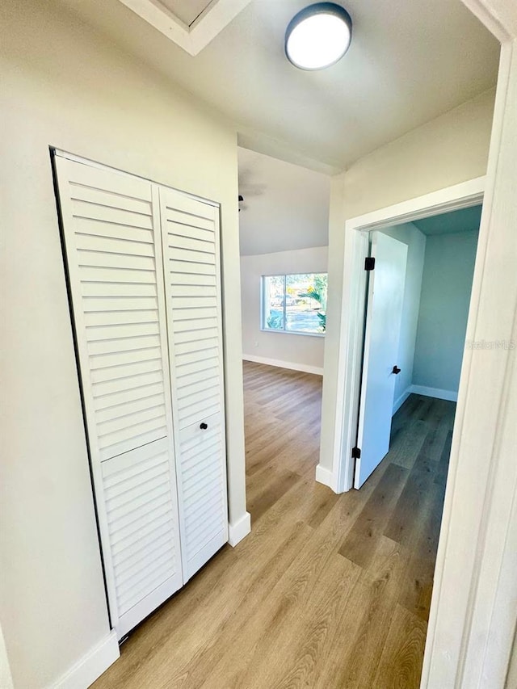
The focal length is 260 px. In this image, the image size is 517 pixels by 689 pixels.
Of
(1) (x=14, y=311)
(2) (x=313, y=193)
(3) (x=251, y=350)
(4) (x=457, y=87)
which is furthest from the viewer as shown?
(3) (x=251, y=350)

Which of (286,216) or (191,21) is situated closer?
(191,21)

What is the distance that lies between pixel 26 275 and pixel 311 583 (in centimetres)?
189

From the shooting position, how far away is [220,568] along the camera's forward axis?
4.82 ft

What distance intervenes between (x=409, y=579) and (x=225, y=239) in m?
2.08

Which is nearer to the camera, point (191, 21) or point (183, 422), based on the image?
point (191, 21)

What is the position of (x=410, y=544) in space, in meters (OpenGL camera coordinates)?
(0.96, -1.26, -1.64)

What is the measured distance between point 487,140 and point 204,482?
207cm

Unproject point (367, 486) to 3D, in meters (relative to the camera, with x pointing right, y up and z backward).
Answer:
(0.89, -1.17, -2.13)

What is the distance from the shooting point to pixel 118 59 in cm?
89

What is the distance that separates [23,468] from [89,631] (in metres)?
0.75

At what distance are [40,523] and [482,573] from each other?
4.09 ft

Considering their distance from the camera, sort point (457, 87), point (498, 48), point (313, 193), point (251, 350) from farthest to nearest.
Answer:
point (251, 350)
point (313, 193)
point (457, 87)
point (498, 48)

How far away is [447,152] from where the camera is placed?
1268mm

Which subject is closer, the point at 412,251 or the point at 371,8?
the point at 371,8

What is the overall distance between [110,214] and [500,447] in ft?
4.23

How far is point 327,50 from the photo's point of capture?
2.83ft

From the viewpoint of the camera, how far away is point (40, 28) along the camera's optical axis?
2.43ft

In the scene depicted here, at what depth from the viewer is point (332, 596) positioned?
1341 millimetres

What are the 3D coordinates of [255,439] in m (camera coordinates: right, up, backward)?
(-0.03, -1.04, -2.84)

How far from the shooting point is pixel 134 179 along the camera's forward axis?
955 mm

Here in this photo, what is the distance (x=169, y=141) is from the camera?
1.05 meters

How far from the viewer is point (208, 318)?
1.28m
